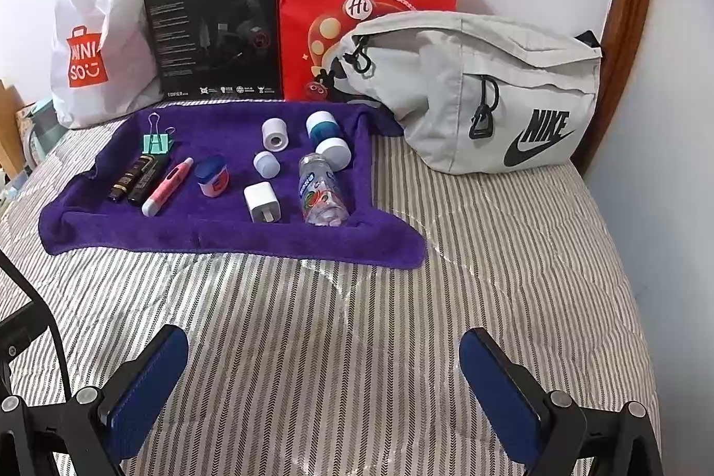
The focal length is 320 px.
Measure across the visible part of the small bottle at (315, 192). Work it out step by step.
Actual size ≈ 3.6 cm
Opposite edges: (300, 198), (338, 185)
Size in the image = √((338 − 300)² + (198 − 185)²) = 40 px
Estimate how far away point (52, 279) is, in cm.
25.0
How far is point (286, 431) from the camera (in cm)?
18.2
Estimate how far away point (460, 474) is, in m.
0.157
